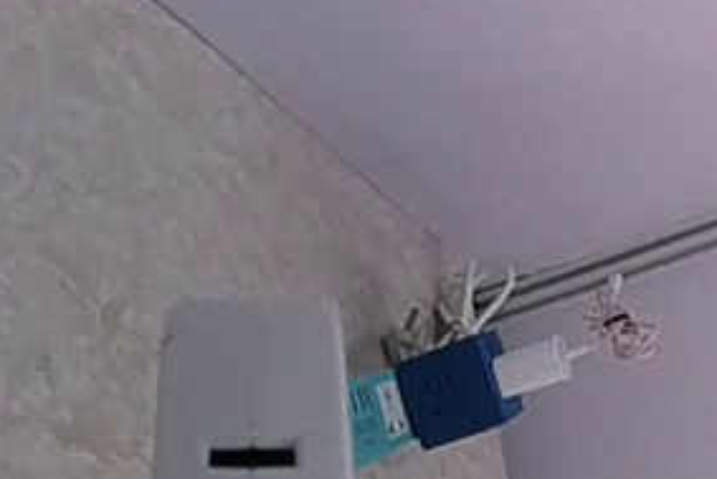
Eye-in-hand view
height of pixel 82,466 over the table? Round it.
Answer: ~0 cm
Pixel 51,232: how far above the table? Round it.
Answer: ~0 cm
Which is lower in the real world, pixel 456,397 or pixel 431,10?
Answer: pixel 456,397
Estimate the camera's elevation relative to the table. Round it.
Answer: ~23 cm
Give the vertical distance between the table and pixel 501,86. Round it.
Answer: ~14 cm
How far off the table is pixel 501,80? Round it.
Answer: ~14 cm
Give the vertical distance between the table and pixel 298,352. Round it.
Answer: ~20 cm
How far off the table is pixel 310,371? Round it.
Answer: ~20 cm
